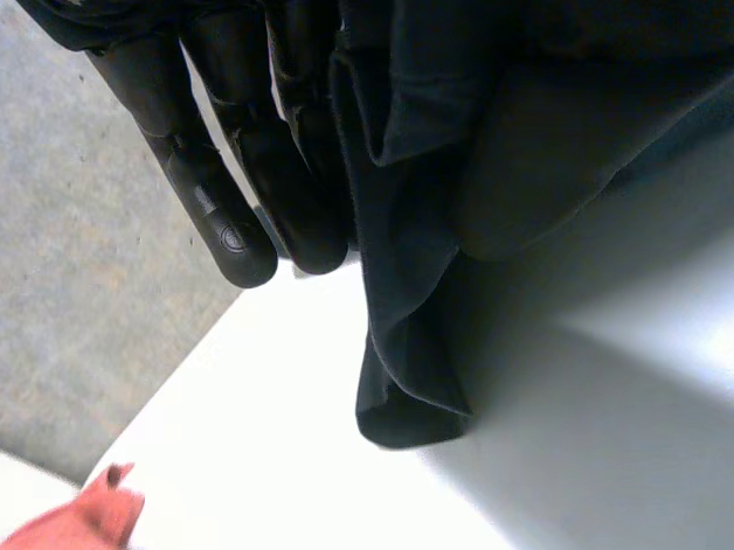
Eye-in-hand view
Q1. How far does pixel (98, 512) lie from the point of view of this shot (m)? Use a full sentence.
A1. Pixel (98, 512) sits 0.386 m from the camera.

Q2. does the orange cloth at (89, 527) exceed 0.21 m in distance from the camera
Reply YES or NO.
A2. YES

Q3. From the camera's point of view, is pixel (172, 431) more than 0.3 m away? Reply YES or NO.
A3. YES

Q4. Quick check: how far is pixel (12, 270) from the orange cloth at (89, 527) (m)? Use a full sentence.
A4. A straight line from pixel (12, 270) to the orange cloth at (89, 527) would be 0.365 m long.

